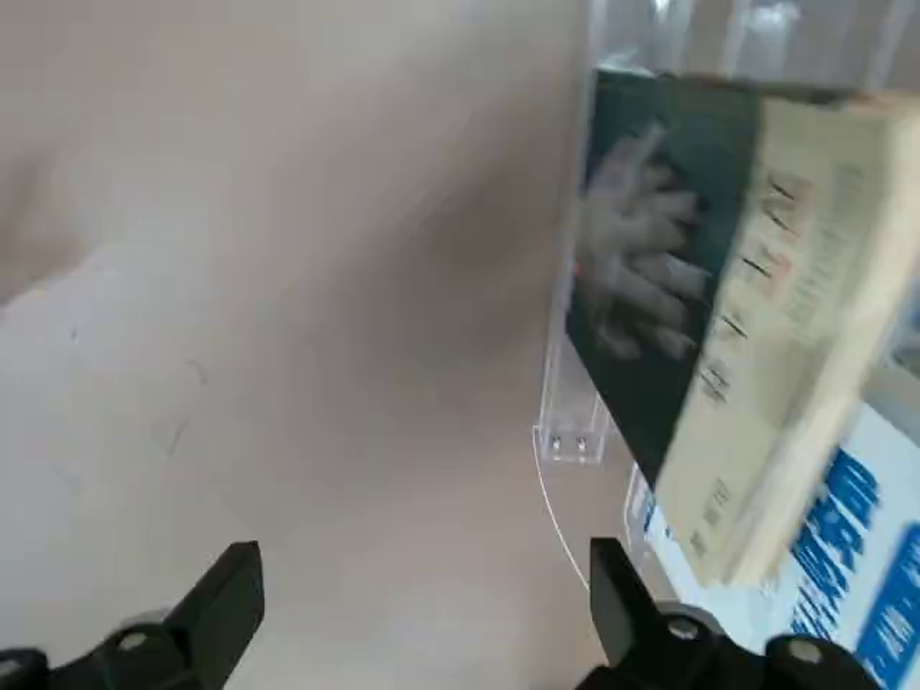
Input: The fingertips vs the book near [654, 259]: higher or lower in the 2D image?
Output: lower
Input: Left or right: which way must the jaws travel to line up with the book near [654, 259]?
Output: right
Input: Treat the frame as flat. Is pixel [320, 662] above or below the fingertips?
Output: below
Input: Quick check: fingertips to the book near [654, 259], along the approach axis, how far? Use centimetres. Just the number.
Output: 10.3
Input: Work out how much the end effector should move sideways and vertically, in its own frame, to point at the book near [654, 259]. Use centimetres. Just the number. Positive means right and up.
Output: (9.4, 8.3)
